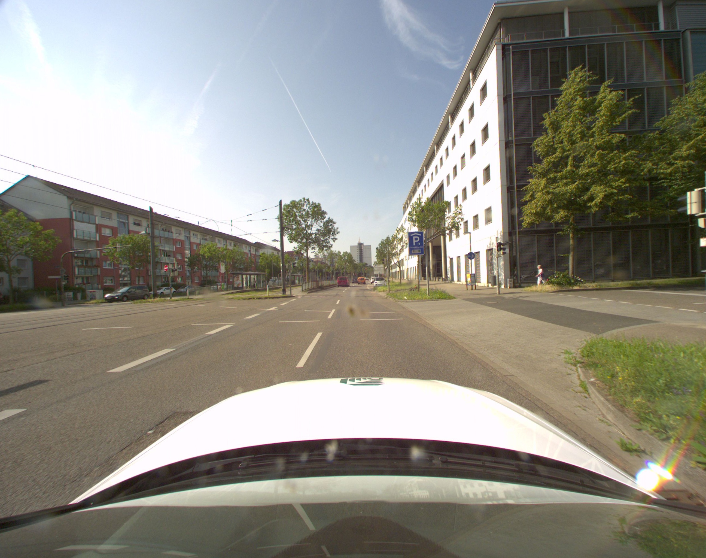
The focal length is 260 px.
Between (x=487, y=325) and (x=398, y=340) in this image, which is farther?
(x=487, y=325)

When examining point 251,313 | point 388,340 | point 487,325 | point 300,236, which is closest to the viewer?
point 388,340

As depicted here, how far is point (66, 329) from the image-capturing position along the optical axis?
871 cm

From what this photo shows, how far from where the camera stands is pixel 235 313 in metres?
12.4

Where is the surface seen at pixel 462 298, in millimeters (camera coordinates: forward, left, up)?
(15228, -6038, -1214)

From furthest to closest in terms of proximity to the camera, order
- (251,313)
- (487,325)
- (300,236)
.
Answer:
(300,236) → (251,313) → (487,325)

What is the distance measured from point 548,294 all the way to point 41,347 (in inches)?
778

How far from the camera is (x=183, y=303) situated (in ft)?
60.9

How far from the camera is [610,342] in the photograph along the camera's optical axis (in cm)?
412

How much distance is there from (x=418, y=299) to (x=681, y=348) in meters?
12.6

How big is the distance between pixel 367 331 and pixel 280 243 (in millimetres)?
17865

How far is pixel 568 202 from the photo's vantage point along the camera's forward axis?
14984mm

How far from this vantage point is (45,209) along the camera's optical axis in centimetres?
3762

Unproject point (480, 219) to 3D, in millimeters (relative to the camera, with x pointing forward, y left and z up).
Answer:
(24026, -11169, 5168)

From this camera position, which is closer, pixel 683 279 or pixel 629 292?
pixel 629 292

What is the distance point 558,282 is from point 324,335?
53.5 feet

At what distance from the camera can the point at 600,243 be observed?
64.6 ft

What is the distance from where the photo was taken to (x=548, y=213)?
1497 centimetres

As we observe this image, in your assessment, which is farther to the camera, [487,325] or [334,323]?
[334,323]

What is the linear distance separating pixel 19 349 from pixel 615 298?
1977 centimetres

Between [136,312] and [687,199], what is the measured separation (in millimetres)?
30783

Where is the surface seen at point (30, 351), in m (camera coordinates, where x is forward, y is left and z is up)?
(6.01, 7.45, -1.66)

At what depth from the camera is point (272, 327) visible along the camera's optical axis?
8.67m
